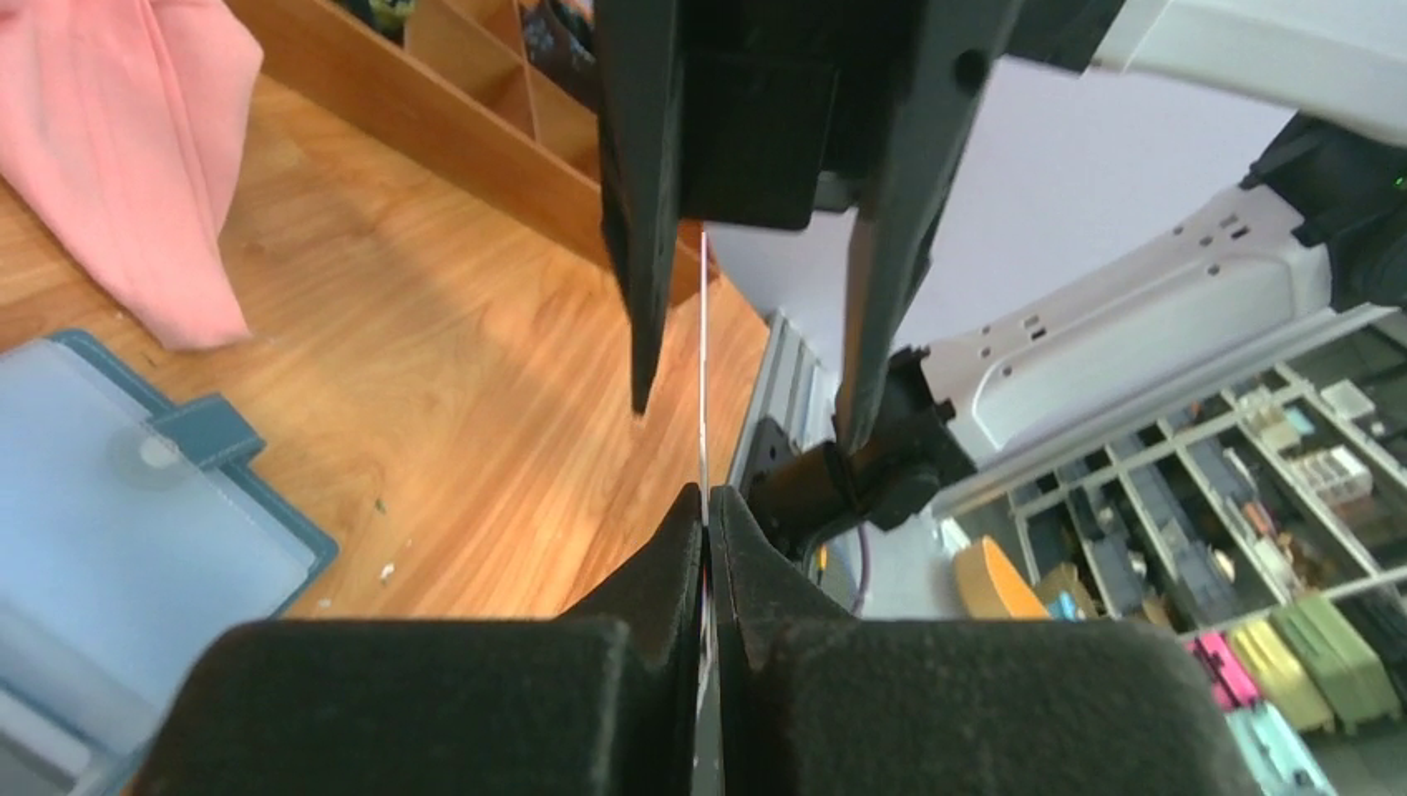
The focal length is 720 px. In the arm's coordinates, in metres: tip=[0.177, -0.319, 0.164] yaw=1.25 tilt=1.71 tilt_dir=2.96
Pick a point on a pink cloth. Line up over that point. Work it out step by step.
Pink cloth: at (130, 73)
Going straight down, the gripper lands at: (334, 735)
Error right in the picture ≈ -0.179 m
Error up in the picture ≈ 0.178 m
Picture right, in the arm's axes = (cos(yaw), sin(yaw)) = (cos(1.25), sin(1.25)) = (0.315, 0.949)
Picture up, in the arm's axes = (-sin(yaw), cos(yaw)) = (-0.949, 0.315)
Move = error right * picture right + error up * picture up = -0.179 * (0.315, 0.949) + 0.178 * (-0.949, 0.315) = (-0.225, -0.114) m
Goal = tip + move = (0.177, -0.319) + (-0.225, -0.114) = (-0.048, -0.433) m
Distance to move = sqrt((-0.225)^2 + (-0.114)^2) = 0.252 m
Lined up before the move (within 0.02 m)? 0.252 >= 0.02, so no
